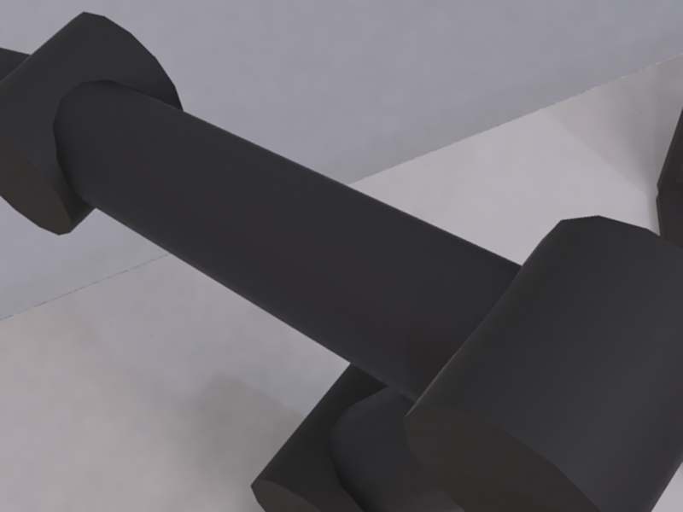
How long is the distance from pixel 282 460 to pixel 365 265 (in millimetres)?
173

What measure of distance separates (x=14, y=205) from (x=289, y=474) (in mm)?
236

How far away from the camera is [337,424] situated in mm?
583

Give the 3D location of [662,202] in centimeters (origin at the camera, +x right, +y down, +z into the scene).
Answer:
(22.7, -3.8, 82.4)

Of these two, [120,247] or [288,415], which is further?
[120,247]

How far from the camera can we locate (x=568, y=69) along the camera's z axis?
1.833 metres

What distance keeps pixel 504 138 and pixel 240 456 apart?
1.023 ft

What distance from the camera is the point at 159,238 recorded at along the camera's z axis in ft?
1.825

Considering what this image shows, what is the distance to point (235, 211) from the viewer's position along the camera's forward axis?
19.98 inches

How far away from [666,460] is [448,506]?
5.25 inches

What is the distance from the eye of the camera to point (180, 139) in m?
0.554

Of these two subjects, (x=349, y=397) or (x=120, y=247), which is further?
(x=120, y=247)

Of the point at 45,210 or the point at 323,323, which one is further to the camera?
the point at 45,210

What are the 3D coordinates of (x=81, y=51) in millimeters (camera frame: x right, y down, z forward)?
(-142, -111, 633)

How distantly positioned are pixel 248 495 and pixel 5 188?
0.775 ft

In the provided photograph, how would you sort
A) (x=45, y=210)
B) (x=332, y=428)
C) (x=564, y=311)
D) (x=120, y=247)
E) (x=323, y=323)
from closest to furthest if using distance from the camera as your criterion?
(x=564, y=311) < (x=323, y=323) < (x=332, y=428) < (x=45, y=210) < (x=120, y=247)

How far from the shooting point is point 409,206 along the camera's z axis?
829mm

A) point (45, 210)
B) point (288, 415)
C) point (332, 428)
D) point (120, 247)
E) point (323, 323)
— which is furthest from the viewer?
point (120, 247)

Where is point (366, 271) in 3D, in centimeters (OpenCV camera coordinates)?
(1.0, 0.6, 45.2)

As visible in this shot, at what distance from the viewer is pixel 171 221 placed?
53.8 centimetres

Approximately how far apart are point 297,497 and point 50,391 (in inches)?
9.70

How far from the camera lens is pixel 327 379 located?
0.759 m

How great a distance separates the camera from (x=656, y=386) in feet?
1.248
